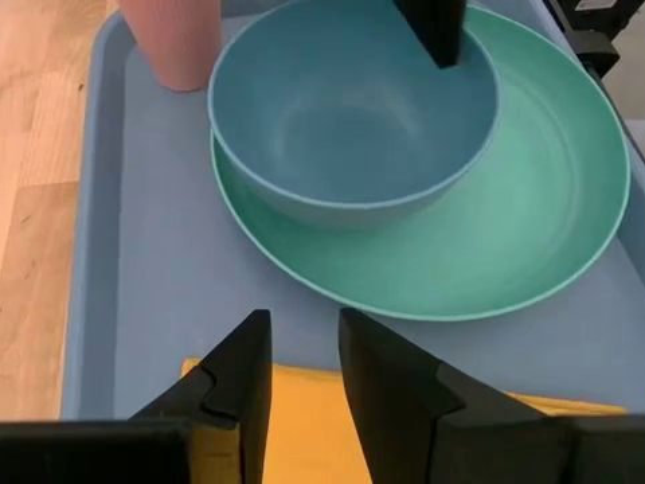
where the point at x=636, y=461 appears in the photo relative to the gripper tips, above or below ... below
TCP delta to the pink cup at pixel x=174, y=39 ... left: 3 inches / up: 3 inches / forward: 9 inches
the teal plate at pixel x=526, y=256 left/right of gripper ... right
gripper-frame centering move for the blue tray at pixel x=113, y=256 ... left: 4 inches / down: 2 inches
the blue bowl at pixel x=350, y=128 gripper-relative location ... right: 2 inches / up: 1 inch / forward: 8 inches
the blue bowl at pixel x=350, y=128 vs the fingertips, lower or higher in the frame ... higher
